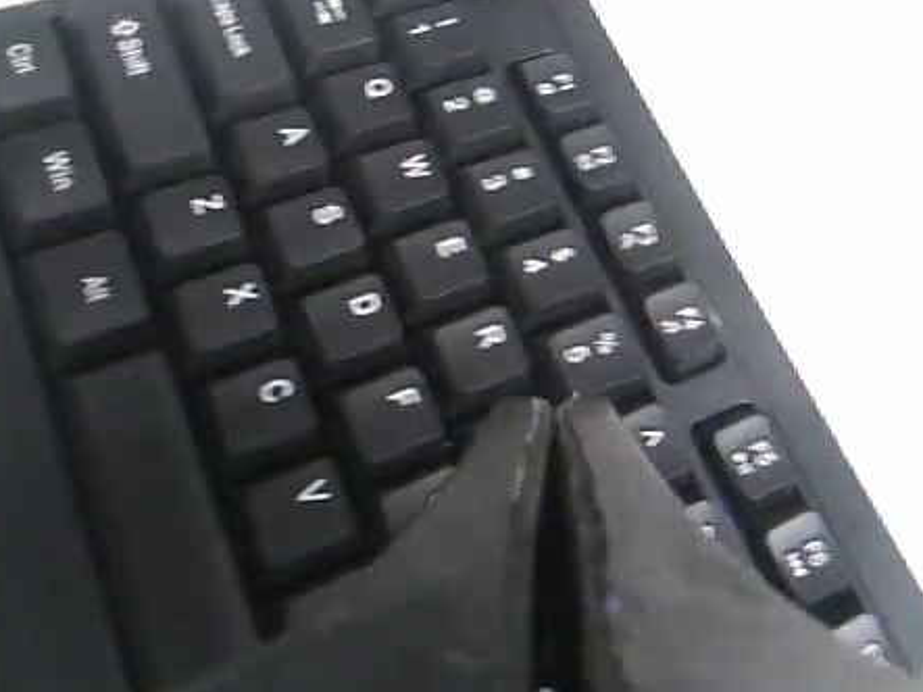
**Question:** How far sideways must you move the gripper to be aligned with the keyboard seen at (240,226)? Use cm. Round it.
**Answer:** Best guess: 5 centimeters left.

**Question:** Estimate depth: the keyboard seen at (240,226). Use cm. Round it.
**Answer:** Estimated at 19 centimeters.

